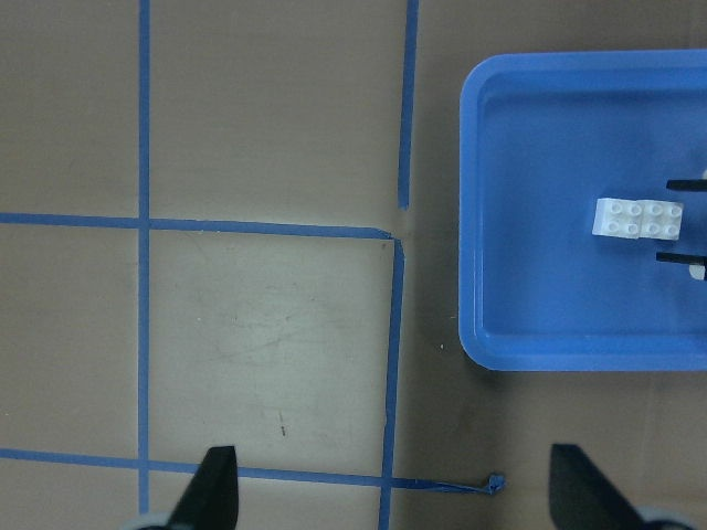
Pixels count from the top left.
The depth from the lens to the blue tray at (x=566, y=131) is forty-five centimetres.
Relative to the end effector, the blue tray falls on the right.
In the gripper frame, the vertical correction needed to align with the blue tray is fourteen centimetres up.
